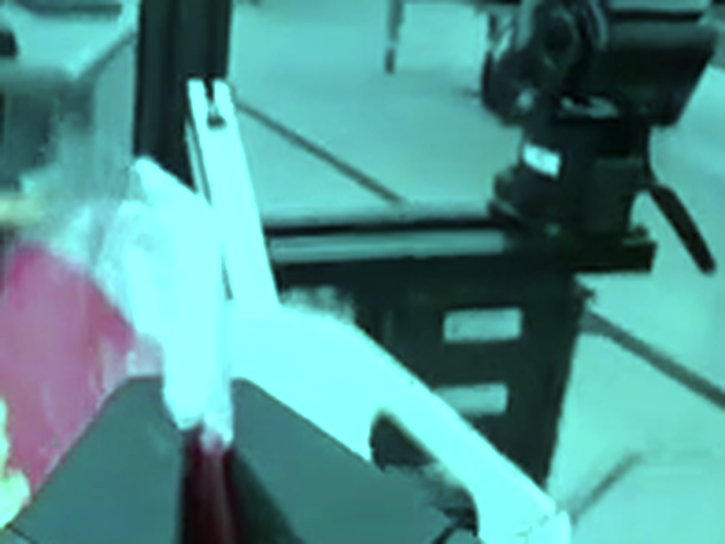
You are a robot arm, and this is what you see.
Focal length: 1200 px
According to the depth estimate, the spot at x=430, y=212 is 27.7 in from the camera.
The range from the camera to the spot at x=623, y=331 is 115.8 in.
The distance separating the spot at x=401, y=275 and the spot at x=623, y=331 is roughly 93.7 in.
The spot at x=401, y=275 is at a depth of 24.8 in.
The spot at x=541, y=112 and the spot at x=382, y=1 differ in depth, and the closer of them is the spot at x=541, y=112.
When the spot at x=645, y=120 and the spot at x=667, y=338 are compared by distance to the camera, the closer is the spot at x=645, y=120.
